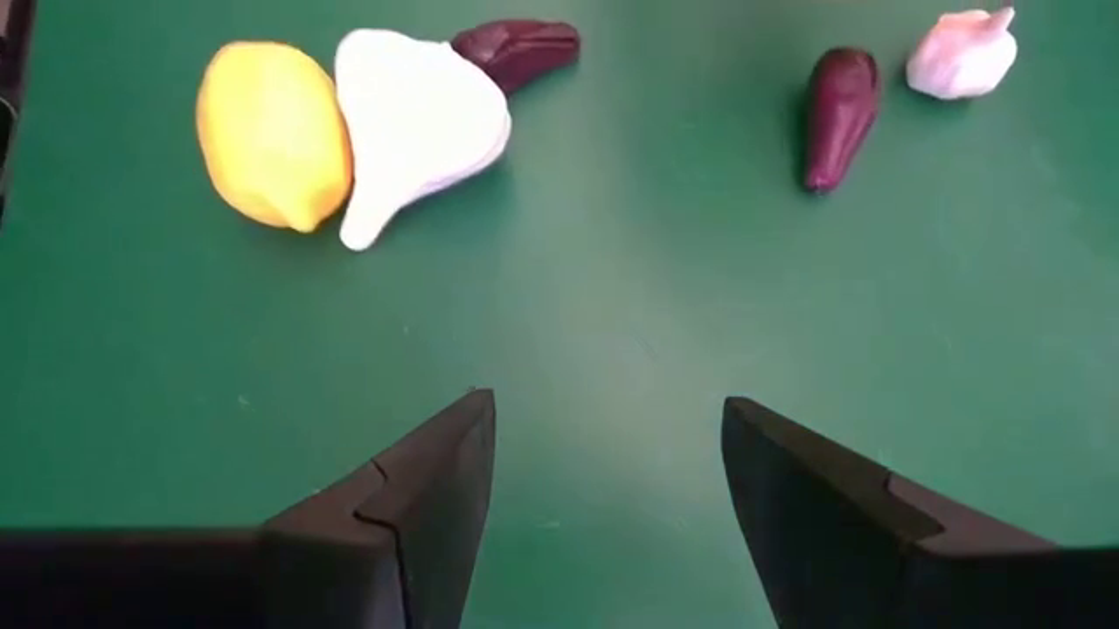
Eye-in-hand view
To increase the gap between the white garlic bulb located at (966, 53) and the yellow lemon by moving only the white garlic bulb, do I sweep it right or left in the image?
right
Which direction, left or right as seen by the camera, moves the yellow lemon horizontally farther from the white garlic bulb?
left
